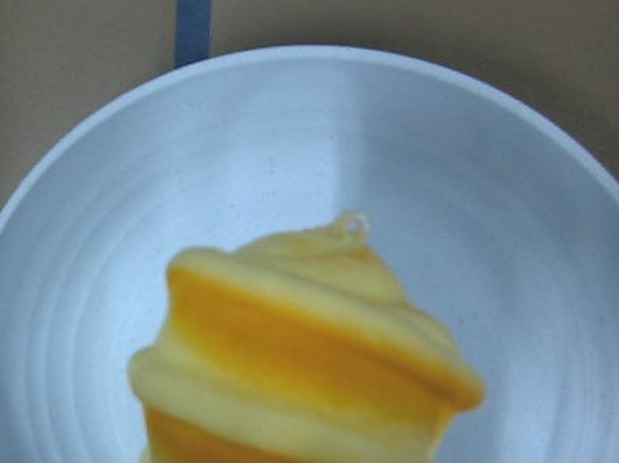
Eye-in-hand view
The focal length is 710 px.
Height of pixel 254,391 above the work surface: 9 cm.
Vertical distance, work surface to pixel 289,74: 2 cm.
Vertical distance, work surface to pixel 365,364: 8 cm.
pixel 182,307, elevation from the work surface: 8 cm.
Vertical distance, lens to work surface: 20 cm.
